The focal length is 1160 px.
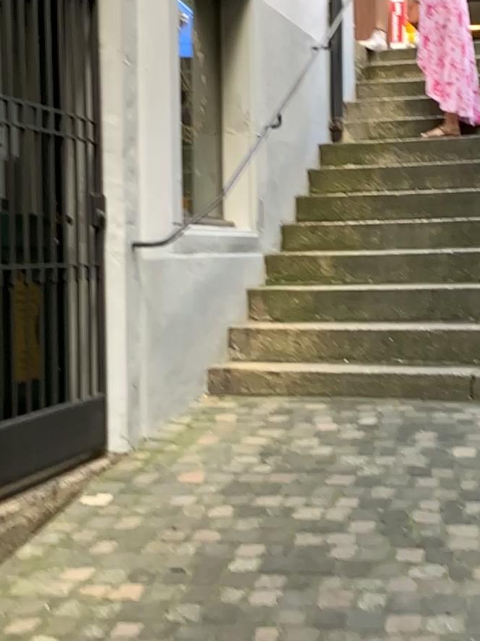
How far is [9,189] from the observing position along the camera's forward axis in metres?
3.93

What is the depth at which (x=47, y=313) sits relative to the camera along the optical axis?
4.08m

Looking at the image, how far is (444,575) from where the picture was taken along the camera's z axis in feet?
10.5

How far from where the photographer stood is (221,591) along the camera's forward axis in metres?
3.24

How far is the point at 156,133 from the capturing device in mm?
4825

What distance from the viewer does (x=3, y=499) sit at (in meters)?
3.78

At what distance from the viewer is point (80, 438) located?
4300 mm

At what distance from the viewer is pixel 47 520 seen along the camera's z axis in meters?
3.90
